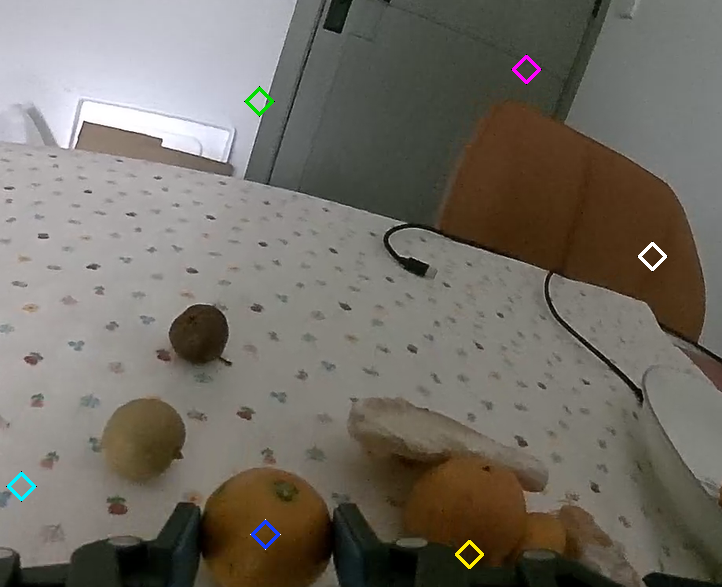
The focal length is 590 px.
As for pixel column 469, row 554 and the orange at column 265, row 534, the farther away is pixel column 469, row 554.
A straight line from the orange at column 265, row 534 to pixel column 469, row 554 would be 8.2 cm long.
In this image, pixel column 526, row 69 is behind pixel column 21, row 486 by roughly 148.6 cm.
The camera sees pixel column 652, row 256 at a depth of 80.6 cm.
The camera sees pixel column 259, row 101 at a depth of 156.9 cm.
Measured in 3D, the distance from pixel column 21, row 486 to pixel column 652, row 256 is 86.1 cm.
